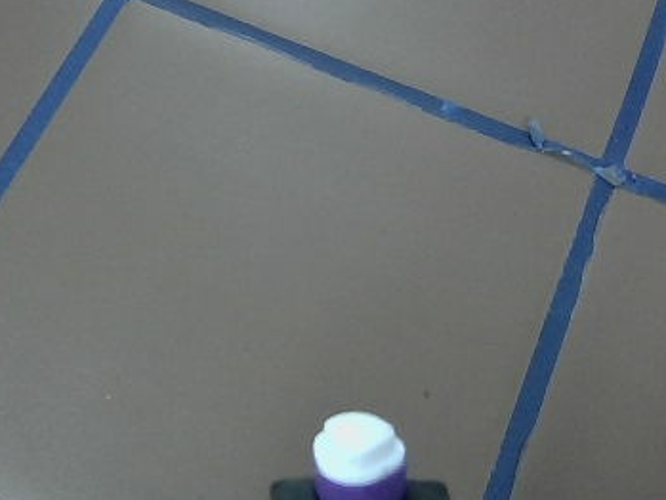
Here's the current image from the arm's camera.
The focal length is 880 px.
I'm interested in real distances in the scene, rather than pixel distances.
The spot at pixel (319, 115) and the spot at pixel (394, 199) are 5.3 centimeters apart.
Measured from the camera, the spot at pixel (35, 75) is 40.2 centimeters away.
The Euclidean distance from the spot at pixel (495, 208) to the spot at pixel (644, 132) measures 8.3 centimeters.
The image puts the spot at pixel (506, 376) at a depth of 37.0 centimeters.
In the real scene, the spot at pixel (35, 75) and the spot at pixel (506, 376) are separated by 25.0 centimeters, point to point.
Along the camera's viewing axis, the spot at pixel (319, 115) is 40.7 centimeters out.
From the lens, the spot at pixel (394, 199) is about 39.4 centimeters away.
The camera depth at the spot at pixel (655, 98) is 42.4 centimeters.
